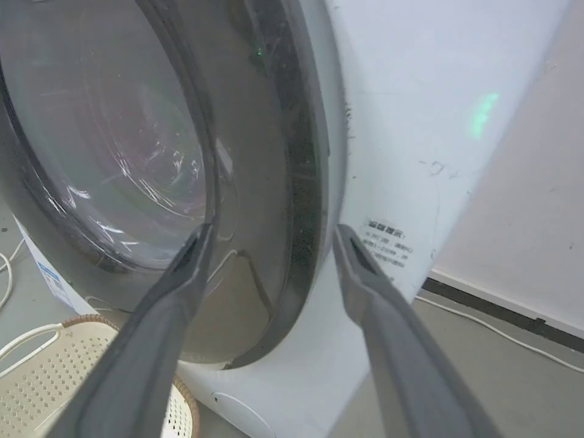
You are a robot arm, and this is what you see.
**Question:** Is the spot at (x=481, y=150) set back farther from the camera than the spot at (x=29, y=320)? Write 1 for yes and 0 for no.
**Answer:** 0

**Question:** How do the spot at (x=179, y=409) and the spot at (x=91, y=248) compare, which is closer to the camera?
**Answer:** the spot at (x=91, y=248)

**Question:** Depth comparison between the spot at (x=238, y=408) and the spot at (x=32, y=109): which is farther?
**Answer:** the spot at (x=238, y=408)

